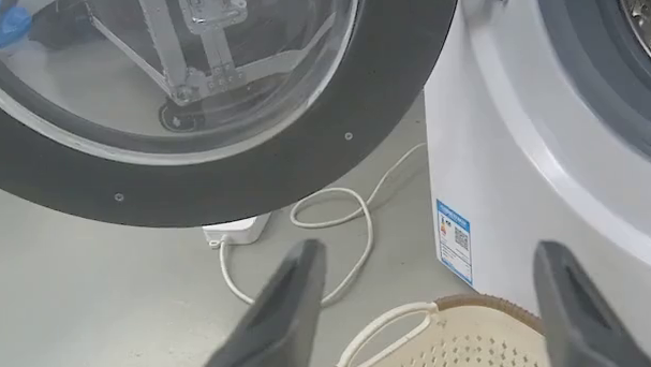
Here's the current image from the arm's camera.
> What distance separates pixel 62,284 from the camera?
Approx. 36.2 in.
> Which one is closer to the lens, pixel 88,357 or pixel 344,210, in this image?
Pixel 88,357.
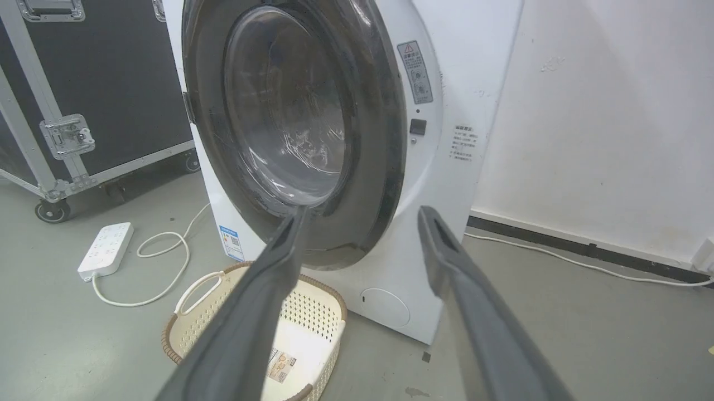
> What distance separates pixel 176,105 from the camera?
Approx. 45.7 in.
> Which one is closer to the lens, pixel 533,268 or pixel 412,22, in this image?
Pixel 412,22.
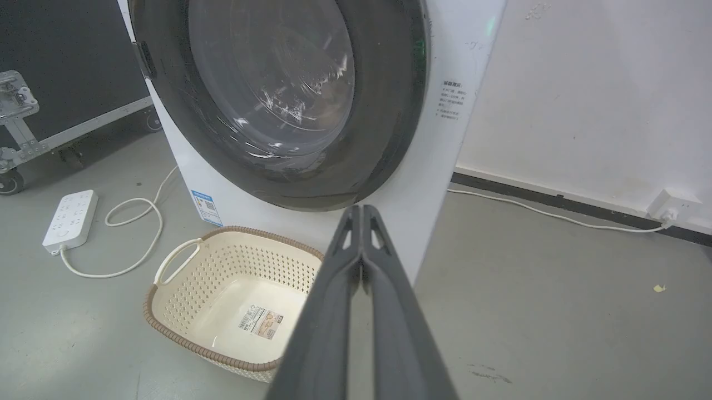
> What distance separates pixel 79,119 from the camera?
Approx. 35.8 in.
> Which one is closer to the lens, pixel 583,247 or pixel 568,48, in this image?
Pixel 568,48.
